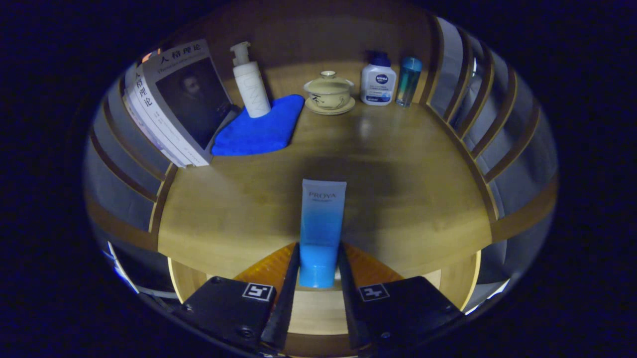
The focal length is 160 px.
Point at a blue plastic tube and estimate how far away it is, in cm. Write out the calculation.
Position in the image: (326, 231)
Opposite edges: (300, 232), (340, 235)
Apparent span = √((340 − 300)² + (235 − 232)²) = 40 px
True span ≈ 3.2 cm
Depth = focal length × true span / apparent span = 160 × 3.2 / 40 = 12.8 cm
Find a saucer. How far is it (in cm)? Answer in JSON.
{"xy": [330, 112], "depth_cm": 23.6}
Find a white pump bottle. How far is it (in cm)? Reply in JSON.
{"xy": [249, 96], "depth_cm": 21.8}
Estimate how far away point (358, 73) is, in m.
0.22
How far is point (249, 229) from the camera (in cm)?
15.2
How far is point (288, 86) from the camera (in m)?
0.25
